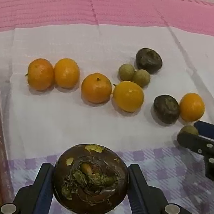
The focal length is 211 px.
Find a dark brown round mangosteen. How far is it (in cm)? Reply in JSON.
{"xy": [90, 179], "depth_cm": 9.9}
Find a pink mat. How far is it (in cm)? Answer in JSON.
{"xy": [123, 7], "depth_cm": 40.7}
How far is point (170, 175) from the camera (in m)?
0.229
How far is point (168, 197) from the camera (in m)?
0.216
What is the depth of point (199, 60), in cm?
33.7
